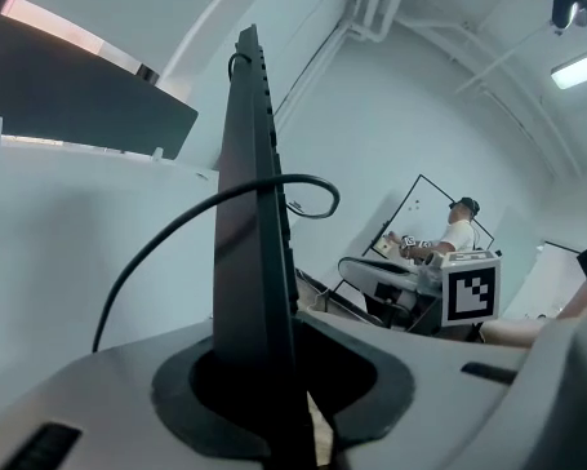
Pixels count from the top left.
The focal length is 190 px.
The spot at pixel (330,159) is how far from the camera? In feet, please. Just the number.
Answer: 6.3
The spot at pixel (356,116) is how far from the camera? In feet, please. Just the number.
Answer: 5.8
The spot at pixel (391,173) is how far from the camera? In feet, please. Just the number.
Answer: 6.3
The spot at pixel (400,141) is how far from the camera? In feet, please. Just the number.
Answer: 6.0
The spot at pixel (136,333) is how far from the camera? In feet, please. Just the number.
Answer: 0.5
